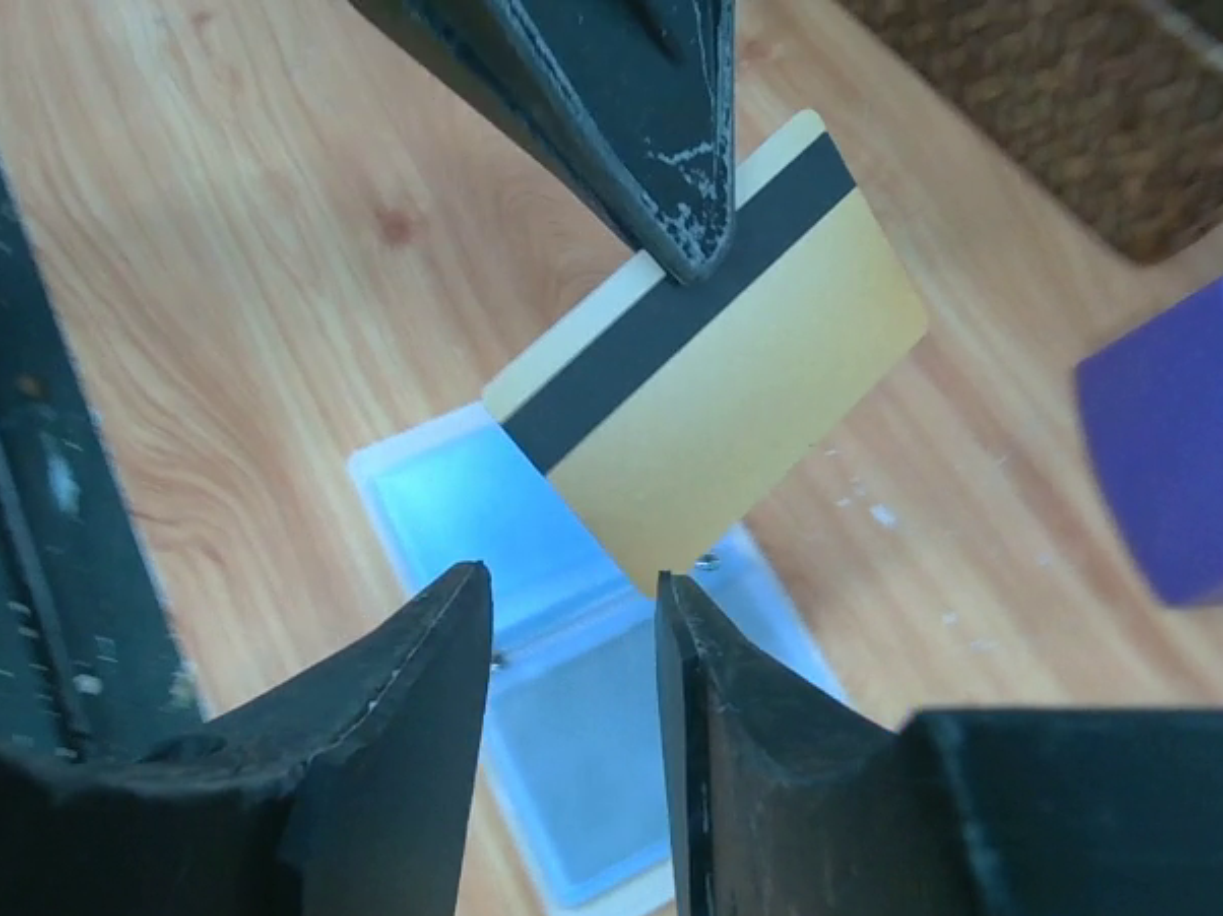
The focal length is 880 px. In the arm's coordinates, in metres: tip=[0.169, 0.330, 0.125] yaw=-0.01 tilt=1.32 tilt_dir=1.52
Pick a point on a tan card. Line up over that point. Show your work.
Tan card: at (669, 397)
Spot straight below the gripper: (544, 707)
Gap right in the image ≈ 0.017 m
Gap up in the image ≈ 0.033 m
Image right, in the arm's axes = (cos(yaw), sin(yaw)) = (cos(-0.01), sin(-0.01)) = (1.000, -0.010)
Image up, in the arm's axes = (-sin(yaw), cos(yaw)) = (0.010, 1.000)
Move = gap right · image right + gap up · image up = 0.017 · (1.000, -0.010) + 0.033 · (0.010, 1.000) = (0.017, 0.033) m
New position = tip + move = (0.169, 0.330) + (0.017, 0.033) = (0.186, 0.363) m
Length of the move = √(0.017² + 0.033²) = 0.037 m
Lined up to begin with (within 0.02 m)? 0.037 ≥ 0.02, so no
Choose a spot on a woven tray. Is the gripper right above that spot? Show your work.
Woven tray: at (1161, 102)
Spot straight below the gripper: (544, 707)
Gap right in the image ≈ 0.204 m
Gap up in the image ≈ 0.196 m
Image right, in the arm's axes = (cos(yaw), sin(yaw)) = (cos(-0.01), sin(-0.01)) = (1.000, -0.010)
Image up, in the arm's axes = (-sin(yaw), cos(yaw)) = (0.010, 1.000)
Move = gap right · image right + gap up · image up = 0.204 · (1.000, -0.010) + 0.196 · (0.010, 1.000) = (0.206, 0.194) m
New position = tip + move = (0.169, 0.330) + (0.206, 0.194) = (0.375, 0.524) m
Length of the move = √(0.206² + 0.194²) = 0.283 m
Lined up (within 0.02 m)? 0.283 ≥ 0.02, so no
